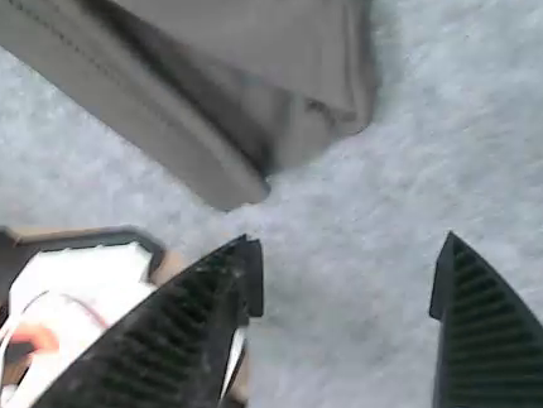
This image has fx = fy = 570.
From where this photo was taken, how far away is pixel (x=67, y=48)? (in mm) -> 187 mm
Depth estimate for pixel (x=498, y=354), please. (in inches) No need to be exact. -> 4 in
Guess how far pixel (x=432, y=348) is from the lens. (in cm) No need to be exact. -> 24 cm
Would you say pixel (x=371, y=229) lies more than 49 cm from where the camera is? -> nope
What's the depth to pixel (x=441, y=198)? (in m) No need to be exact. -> 0.20 m
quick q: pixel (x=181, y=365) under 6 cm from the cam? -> nope
